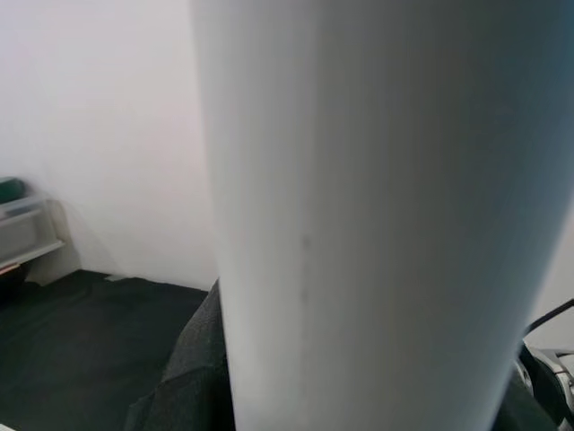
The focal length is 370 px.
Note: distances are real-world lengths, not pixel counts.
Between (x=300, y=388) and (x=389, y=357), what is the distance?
0.69 inches

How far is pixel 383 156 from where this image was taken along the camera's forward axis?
0.211 ft

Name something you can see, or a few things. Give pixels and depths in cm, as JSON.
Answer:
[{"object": "leg", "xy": [376, 216], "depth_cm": 6.5}]

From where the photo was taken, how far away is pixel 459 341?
0.067m

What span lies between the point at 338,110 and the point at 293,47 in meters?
0.079

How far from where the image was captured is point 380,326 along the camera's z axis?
0.065 m

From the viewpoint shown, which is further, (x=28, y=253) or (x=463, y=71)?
(x=28, y=253)

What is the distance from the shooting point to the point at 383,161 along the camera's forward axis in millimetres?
64

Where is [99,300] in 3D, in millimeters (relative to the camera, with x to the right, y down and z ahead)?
(-454, 199, 864)

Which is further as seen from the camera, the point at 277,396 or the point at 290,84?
the point at 290,84

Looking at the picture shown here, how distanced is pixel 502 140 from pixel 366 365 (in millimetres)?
48

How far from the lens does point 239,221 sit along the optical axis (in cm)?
7.7

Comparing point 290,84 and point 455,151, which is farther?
point 290,84

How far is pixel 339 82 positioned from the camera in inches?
2.62

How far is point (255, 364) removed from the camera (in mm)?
72

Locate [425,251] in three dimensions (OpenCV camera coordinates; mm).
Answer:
(24, 6, 64)

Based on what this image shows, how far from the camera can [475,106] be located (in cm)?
6.4

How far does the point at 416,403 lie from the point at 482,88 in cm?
5.8
